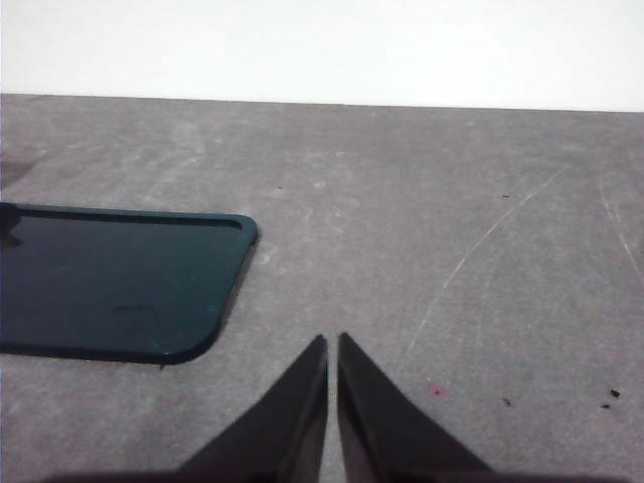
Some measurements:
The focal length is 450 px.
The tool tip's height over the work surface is 12.0 cm.
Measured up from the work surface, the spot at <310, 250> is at 0.0 cm.
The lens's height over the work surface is 21.2 cm.
